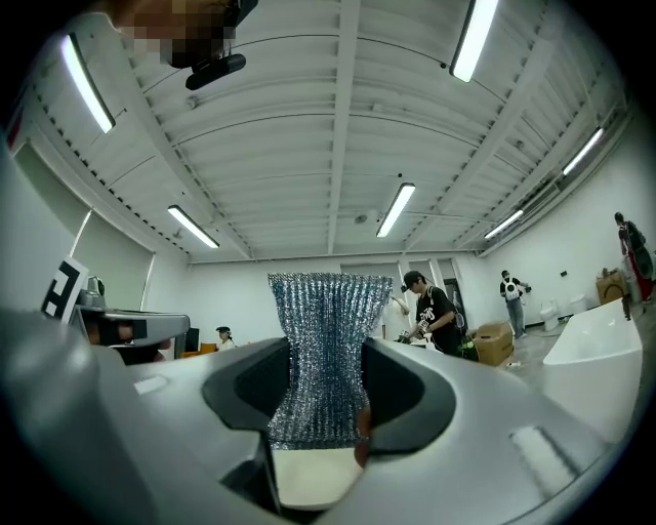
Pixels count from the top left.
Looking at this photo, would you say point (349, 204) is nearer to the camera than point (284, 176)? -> Nope
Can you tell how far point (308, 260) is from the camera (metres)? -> 3.57 m
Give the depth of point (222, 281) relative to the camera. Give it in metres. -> 3.22 m
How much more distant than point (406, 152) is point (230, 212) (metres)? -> 0.70 m
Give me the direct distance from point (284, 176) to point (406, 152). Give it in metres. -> 1.50 m
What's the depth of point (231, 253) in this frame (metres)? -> 3.32 m
